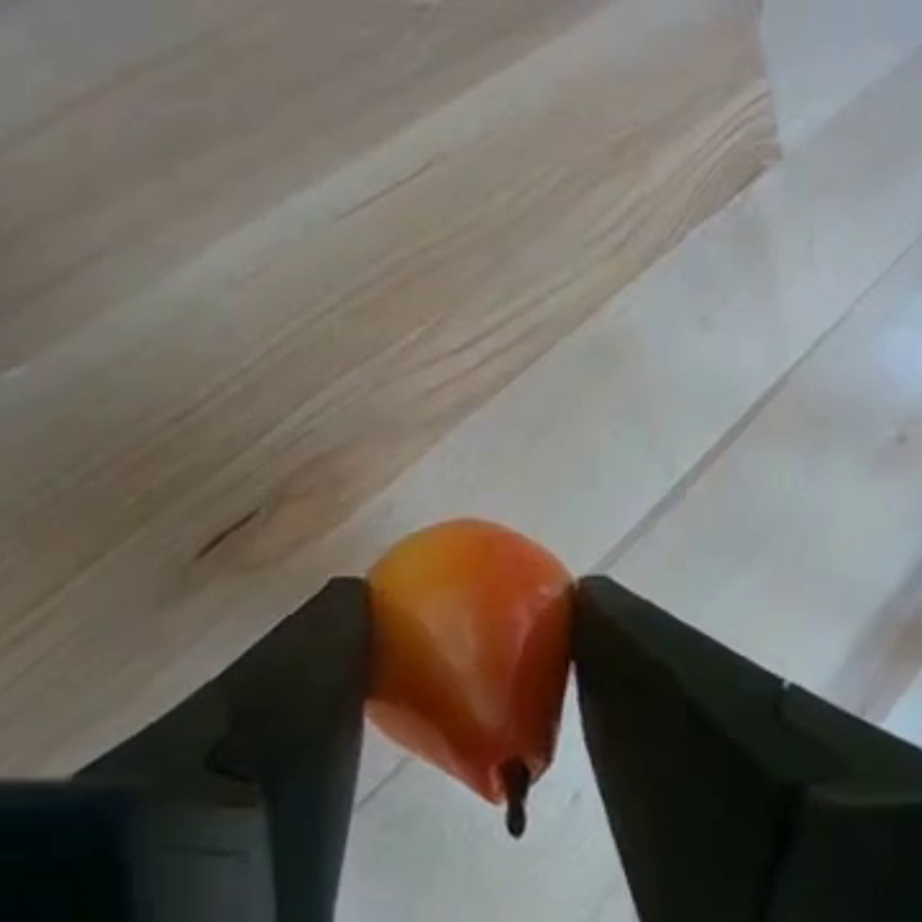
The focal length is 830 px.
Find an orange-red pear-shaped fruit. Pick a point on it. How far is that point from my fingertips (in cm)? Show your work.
Where the fingertips would meet: pixel (482, 615), depth: about 11.0 cm
Orange-red pear-shaped fruit: pixel (467, 651), depth: about 9.4 cm
Forward = object depth - fingertip depth = 9.4 - 11.0 = -1.6 cm
Right of the fingertips: about -0.3 cm
Down from the fingertips: about 0.2 cm
Straight-line distance = sqrt(forward^2 + right^2 + down^2) = sqrt((-1.6)^2 + (-0.3)^2 + 0.2^2) = 1.6 cm
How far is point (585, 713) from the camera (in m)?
0.098
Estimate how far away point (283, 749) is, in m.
0.063
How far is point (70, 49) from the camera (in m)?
0.091
